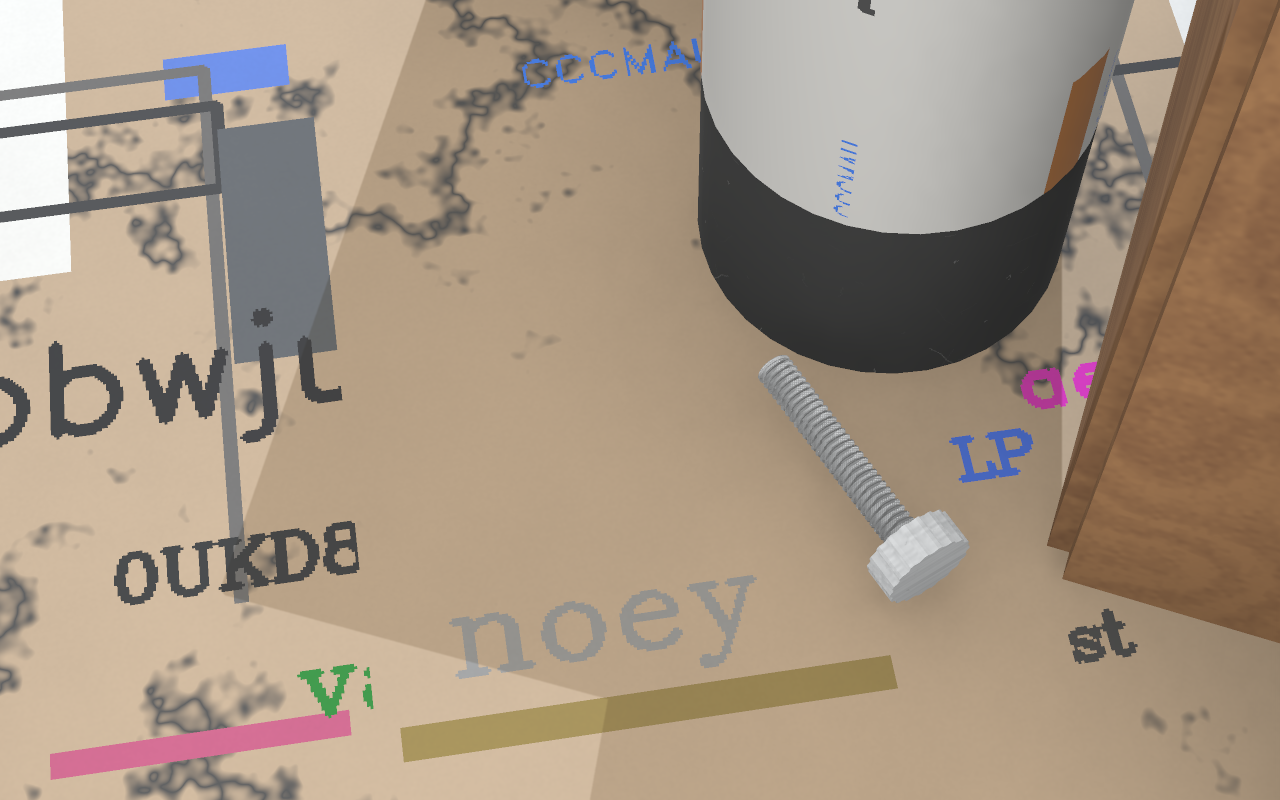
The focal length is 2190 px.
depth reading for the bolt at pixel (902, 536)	32 centimeters.
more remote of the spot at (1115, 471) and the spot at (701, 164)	The spot at (701, 164).
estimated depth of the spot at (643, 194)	36 centimeters.
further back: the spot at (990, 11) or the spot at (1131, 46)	The spot at (1131, 46).
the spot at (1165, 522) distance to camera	30 centimeters.
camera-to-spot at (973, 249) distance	32 centimeters.
